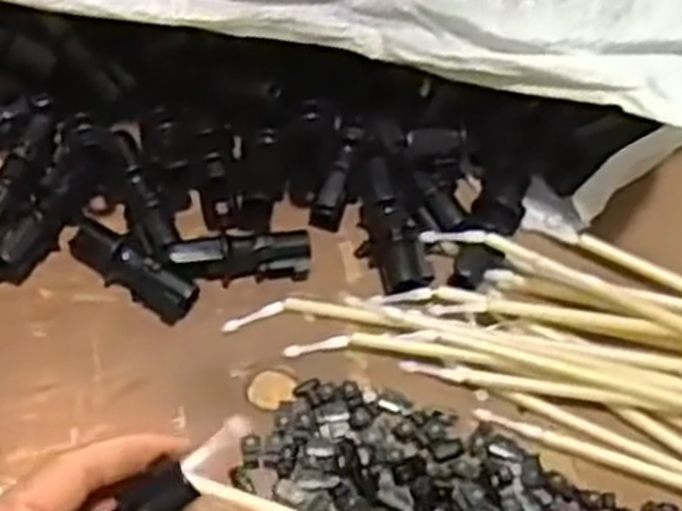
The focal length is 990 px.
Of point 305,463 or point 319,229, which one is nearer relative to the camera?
point 305,463

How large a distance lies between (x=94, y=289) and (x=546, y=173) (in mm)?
225

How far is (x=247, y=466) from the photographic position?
1.397 ft

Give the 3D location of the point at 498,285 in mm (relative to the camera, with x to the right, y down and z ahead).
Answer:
(73, 15, 475)

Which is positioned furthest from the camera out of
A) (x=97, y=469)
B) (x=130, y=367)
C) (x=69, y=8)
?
(x=130, y=367)

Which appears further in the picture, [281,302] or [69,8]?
[281,302]

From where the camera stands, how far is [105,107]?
490 mm

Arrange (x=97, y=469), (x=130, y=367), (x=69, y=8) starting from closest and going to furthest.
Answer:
(x=97, y=469)
(x=69, y=8)
(x=130, y=367)

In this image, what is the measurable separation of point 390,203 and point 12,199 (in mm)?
178

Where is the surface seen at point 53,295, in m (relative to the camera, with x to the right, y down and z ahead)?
(-0.136, 0.019, 0.459)

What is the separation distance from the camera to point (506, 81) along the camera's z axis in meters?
0.422

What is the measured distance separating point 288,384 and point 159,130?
142 mm

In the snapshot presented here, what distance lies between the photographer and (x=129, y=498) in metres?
0.348

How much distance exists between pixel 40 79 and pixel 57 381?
0.150 metres

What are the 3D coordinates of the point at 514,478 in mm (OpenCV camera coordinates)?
(74, 96, 430)

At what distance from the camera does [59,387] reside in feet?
1.434

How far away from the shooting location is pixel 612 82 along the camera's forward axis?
1.309ft

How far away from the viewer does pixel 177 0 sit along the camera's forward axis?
16.54 inches

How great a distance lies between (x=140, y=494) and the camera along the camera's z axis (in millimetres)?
348

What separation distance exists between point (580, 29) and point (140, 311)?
224mm

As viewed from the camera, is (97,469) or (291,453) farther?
(291,453)

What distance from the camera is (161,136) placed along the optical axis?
0.488 m

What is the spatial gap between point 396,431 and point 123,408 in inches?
4.80
